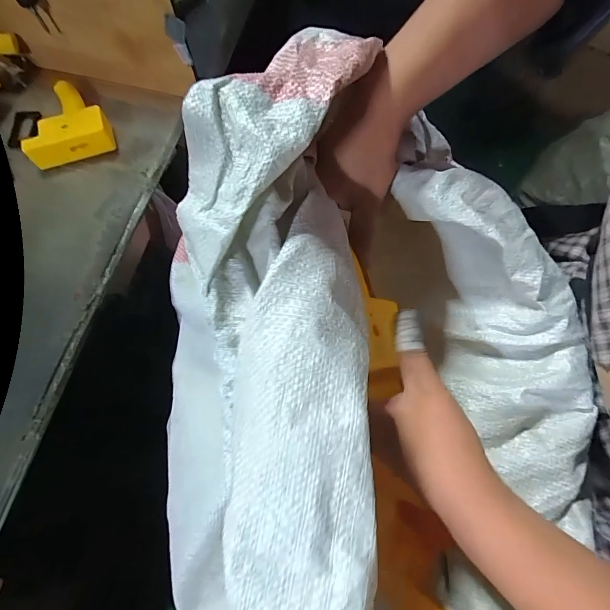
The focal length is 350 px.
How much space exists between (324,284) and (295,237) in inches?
1.21

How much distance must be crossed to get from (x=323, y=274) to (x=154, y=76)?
0.675m

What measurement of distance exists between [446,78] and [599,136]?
130.9cm

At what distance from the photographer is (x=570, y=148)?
1.219 metres

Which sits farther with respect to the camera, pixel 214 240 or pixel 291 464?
pixel 214 240

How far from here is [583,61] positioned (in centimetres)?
117.1

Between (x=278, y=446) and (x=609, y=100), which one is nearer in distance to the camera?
(x=278, y=446)

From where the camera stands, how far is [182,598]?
0.997ft

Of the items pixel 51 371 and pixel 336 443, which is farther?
pixel 51 371

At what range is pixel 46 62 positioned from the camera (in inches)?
26.72

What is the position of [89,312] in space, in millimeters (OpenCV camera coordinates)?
(-312, 11, 506)

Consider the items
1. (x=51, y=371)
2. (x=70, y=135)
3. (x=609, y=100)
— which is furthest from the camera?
(x=609, y=100)

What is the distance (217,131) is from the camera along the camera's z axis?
181 millimetres

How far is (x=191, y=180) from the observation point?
202 mm

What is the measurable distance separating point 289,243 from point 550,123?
64.09 inches

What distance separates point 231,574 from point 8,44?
92.4 centimetres

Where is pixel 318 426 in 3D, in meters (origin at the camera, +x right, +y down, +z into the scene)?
(0.006, 0.056, 0.161)

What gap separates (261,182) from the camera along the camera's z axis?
6.83 inches

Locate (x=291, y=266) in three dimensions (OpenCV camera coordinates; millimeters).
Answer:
(-7, -20, 181)

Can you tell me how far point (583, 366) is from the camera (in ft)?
0.871

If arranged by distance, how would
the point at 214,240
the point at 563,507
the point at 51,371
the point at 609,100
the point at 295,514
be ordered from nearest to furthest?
the point at 295,514 → the point at 214,240 → the point at 563,507 → the point at 51,371 → the point at 609,100

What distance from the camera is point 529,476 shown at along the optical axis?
24.9cm

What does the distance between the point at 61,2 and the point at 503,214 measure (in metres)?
0.740
